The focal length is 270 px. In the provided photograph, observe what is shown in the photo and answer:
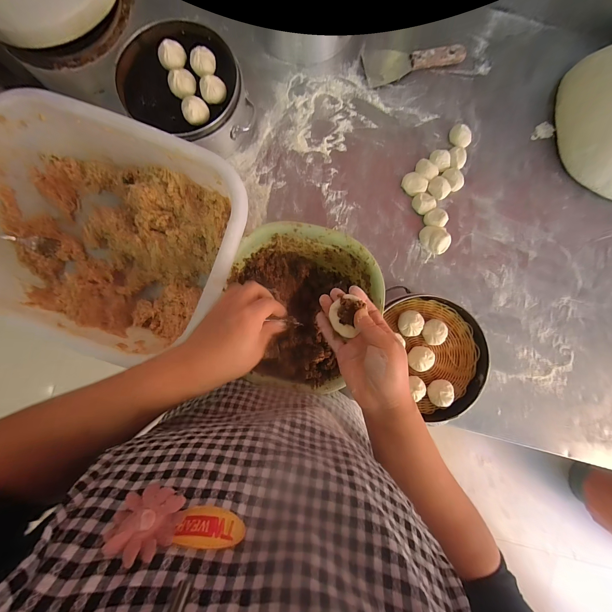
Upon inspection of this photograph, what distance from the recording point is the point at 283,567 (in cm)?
14.6

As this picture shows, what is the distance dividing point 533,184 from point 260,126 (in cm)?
52.1

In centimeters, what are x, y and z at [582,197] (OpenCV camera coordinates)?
(51.5, -20.1, 51.1)

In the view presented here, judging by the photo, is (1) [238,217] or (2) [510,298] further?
(2) [510,298]

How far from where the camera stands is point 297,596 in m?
0.134

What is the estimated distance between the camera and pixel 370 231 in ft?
1.620

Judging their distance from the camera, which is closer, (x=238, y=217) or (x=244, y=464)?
(x=244, y=464)

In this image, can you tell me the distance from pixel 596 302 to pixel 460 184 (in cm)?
32.4

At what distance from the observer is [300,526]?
169 mm

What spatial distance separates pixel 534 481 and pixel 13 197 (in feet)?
6.331

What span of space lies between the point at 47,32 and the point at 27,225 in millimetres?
353

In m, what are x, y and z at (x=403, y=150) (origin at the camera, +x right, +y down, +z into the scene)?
(0.181, -0.287, 0.506)

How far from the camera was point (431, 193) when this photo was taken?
0.497 m

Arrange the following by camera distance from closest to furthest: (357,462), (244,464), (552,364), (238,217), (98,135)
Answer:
1. (244,464)
2. (357,462)
3. (238,217)
4. (98,135)
5. (552,364)

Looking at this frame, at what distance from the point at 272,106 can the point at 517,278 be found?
545mm

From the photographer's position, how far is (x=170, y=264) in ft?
1.427

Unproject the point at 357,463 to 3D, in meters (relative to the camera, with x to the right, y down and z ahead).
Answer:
(0.041, 0.127, 0.222)

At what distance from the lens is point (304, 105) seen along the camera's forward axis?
0.508 m

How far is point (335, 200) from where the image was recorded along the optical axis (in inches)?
19.55

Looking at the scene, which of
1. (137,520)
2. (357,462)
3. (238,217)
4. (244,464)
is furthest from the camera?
(238,217)

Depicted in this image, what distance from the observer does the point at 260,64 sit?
1.672 feet

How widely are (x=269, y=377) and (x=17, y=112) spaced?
504 mm
